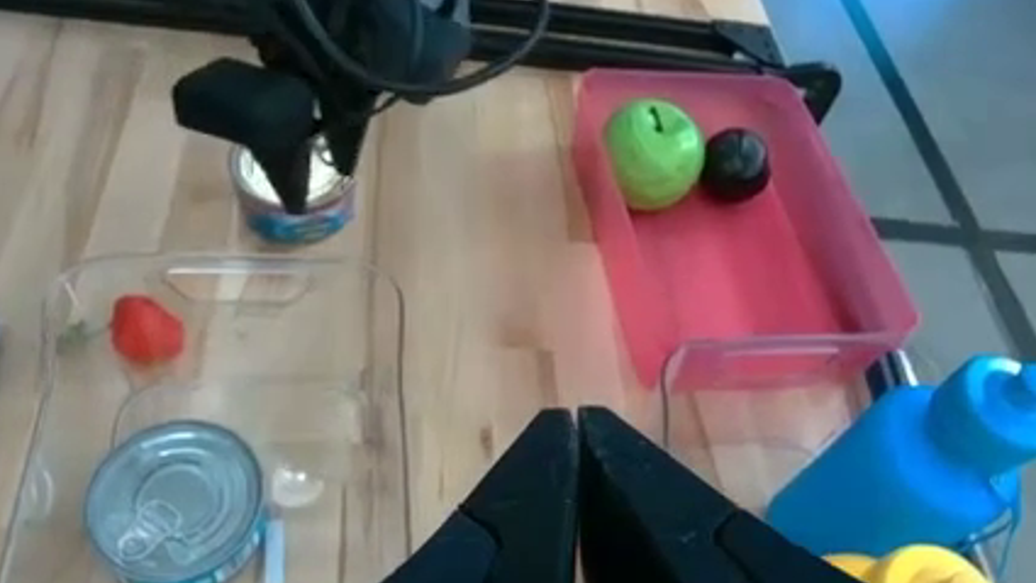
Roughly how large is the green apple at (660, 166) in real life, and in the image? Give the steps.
Real span ≈ 8.0 cm
Endpoints: (642, 98), (671, 204)
Span in the image = √((671 - 642)² + (204 - 98)²) = 110 px
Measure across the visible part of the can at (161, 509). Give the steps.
Real span ≈ 8.3 cm
Endpoints: (86, 509), (262, 509)
Span in the image = 262 - 86 = 176 px
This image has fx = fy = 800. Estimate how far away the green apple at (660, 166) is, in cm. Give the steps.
Distance from the camera = focal length · real span / span in the image = 800 · 8.0 / 110 = 58.2 cm
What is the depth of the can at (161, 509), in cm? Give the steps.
Distance from the camera = focal length · real span / span in the image = 800 · 8.3 / 176 = 37.7 cm
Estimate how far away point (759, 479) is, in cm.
50.5
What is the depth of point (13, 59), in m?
0.599
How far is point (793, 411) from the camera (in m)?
0.540
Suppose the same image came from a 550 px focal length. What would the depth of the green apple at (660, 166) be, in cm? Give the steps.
Distance from the camera = focal length · real span / span in the image = 550 · 8.0 / 110 = 40.0 cm
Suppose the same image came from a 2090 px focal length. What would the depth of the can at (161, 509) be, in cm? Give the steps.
Distance from the camera = focal length · real span / span in the image = 2090 · 8.3 / 176 = 98.6 cm
